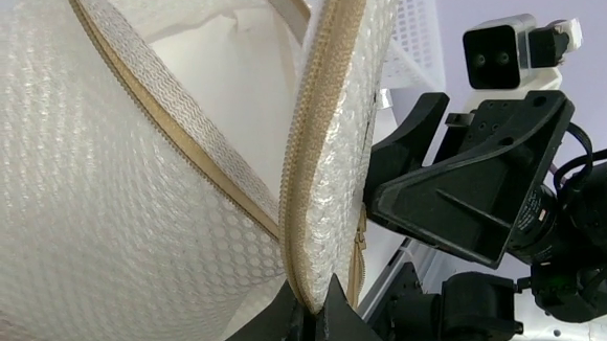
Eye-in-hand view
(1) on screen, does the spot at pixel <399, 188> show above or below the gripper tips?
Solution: above
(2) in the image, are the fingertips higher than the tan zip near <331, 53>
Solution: no
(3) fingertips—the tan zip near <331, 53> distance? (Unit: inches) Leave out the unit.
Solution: 3.4
